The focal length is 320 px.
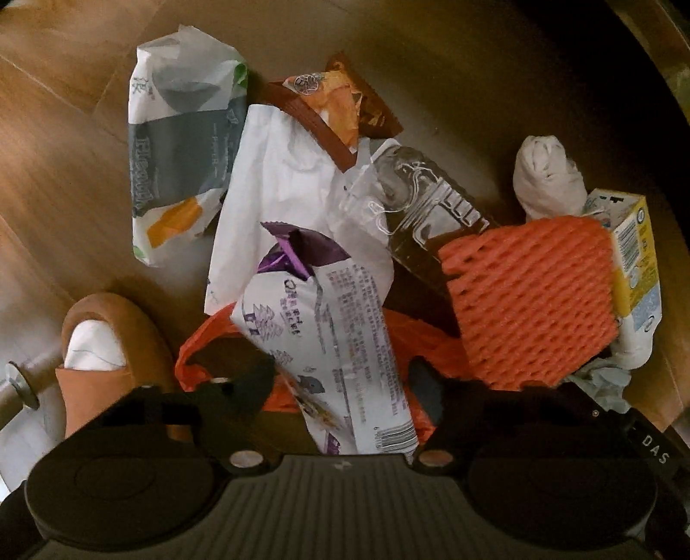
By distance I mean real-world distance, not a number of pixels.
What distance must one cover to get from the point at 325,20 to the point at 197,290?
7.11 inches

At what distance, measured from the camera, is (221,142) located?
5.61 inches

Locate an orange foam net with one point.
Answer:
(531,297)

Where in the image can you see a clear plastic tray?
(410,194)

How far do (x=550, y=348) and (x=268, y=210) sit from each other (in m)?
0.159

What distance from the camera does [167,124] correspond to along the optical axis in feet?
0.365

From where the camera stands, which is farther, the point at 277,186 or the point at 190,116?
the point at 277,186

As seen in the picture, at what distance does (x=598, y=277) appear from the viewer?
11.6cm

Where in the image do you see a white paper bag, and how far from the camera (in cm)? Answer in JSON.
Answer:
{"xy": [276, 181], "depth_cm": 15.9}

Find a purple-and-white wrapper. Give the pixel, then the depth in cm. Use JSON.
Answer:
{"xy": [328, 345], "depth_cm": 12.1}

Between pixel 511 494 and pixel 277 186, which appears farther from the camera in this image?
pixel 277 186

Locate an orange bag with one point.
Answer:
(188, 356)

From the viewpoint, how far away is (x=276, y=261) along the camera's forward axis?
0.403 feet

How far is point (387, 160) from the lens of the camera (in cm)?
14.4

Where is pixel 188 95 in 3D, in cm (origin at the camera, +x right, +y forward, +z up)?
(-6.7, 11.1, 8.3)

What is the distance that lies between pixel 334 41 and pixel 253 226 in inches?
4.46

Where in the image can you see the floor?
[56, 129]

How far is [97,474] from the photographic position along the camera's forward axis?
0.140 ft

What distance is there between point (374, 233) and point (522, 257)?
0.076 metres

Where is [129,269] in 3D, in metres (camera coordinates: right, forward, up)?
(-0.146, 0.187, 0.011)

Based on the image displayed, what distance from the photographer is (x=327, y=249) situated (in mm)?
123

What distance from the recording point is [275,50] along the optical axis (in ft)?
0.464

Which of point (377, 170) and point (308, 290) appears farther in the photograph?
point (377, 170)
